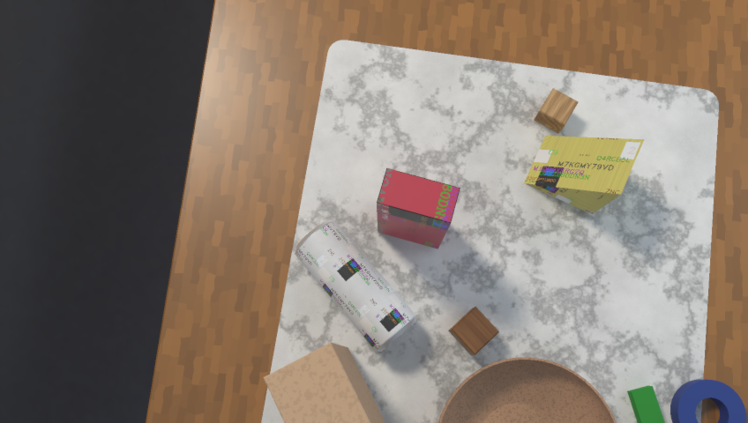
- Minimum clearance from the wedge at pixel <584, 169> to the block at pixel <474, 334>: 5.7 inches
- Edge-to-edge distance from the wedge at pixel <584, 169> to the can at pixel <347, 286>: 7.2 inches
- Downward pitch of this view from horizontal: 78°
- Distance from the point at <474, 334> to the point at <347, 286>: 5.2 inches
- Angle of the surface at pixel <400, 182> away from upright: 90°
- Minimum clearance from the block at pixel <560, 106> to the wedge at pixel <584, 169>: 0.3 inches
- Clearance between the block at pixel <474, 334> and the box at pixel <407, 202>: 2.8 inches
